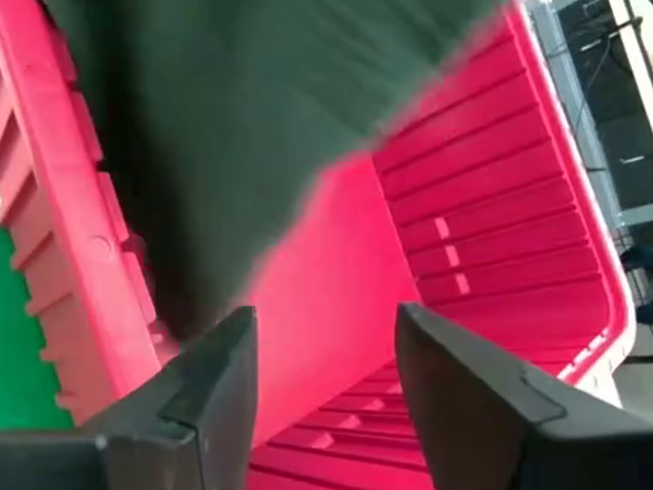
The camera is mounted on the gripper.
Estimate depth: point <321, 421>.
41.3 cm.
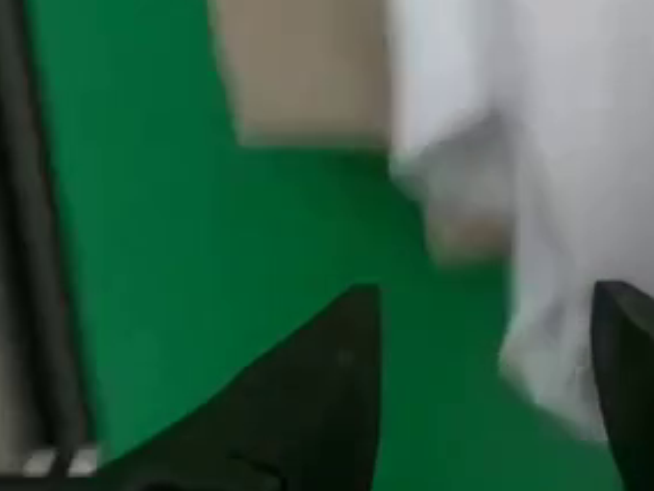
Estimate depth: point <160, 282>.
18.6 cm.
